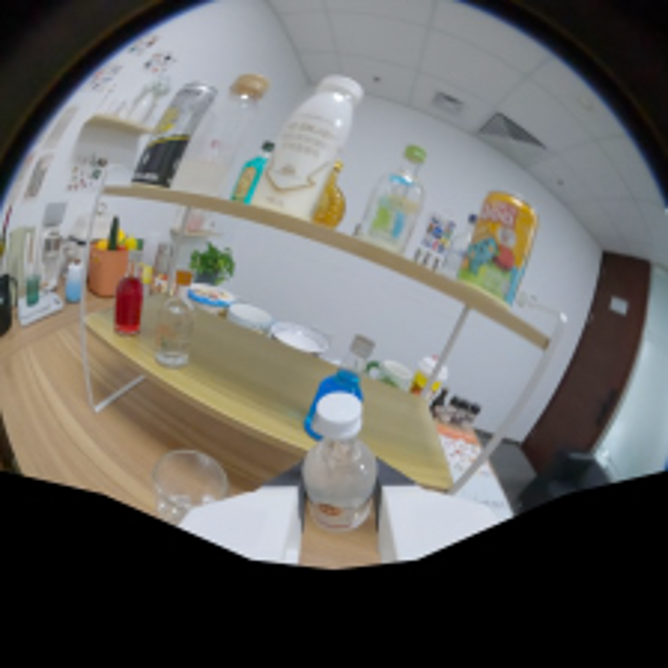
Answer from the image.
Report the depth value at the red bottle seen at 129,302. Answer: 8.7 in
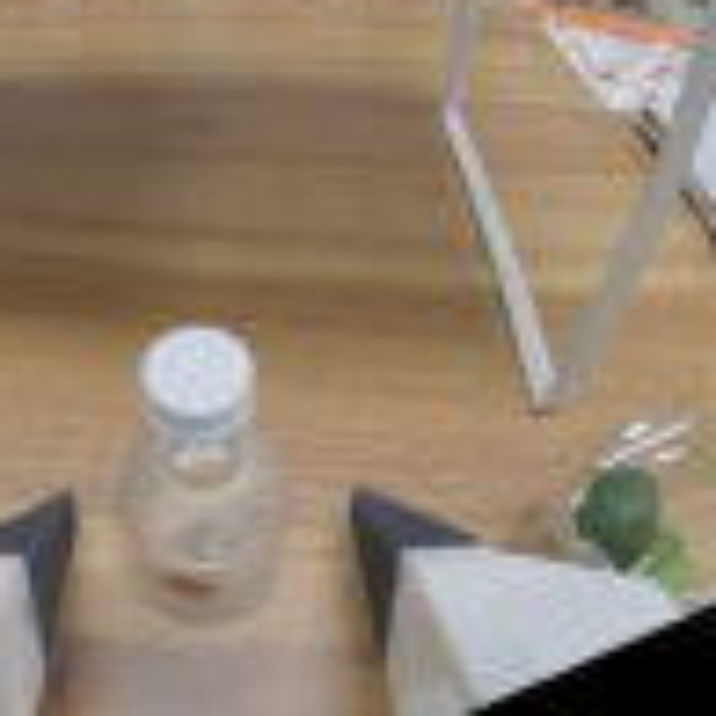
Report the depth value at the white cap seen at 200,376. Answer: 4.0 in
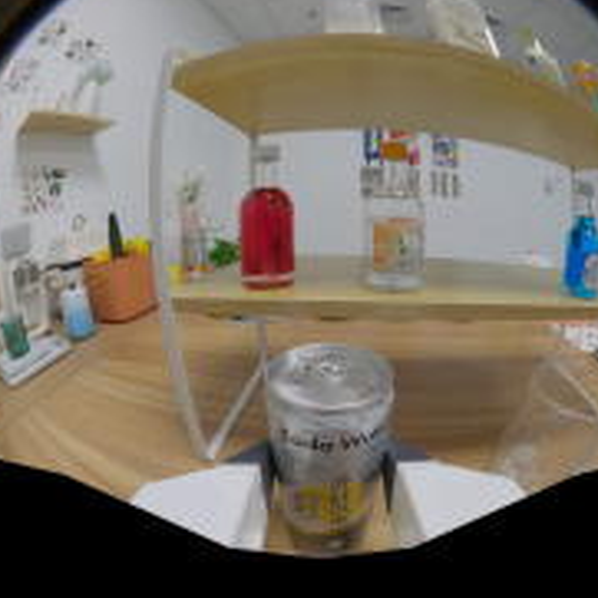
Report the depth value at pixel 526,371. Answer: 12.7 in
